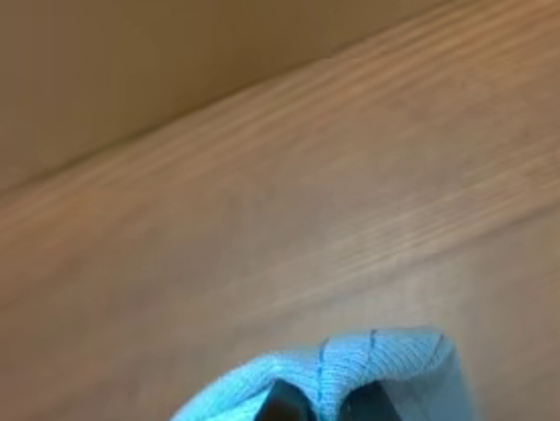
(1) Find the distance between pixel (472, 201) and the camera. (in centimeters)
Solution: Pixel (472, 201) sits about 42.9 cm away.
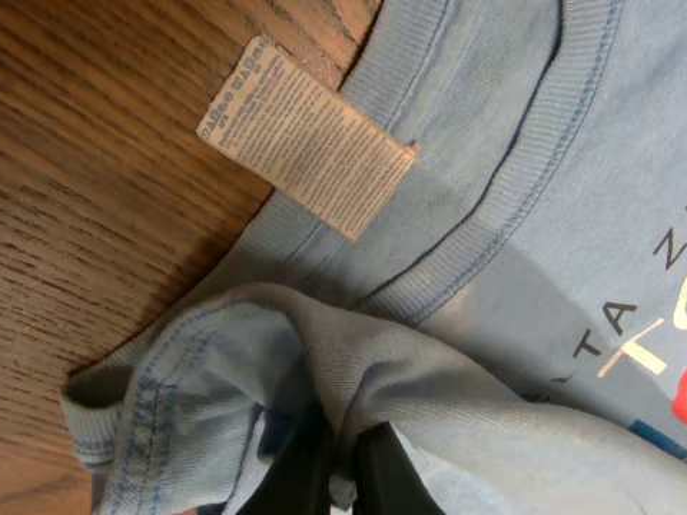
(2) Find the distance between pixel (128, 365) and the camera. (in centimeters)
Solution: Pixel (128, 365) sits about 12.6 cm away.
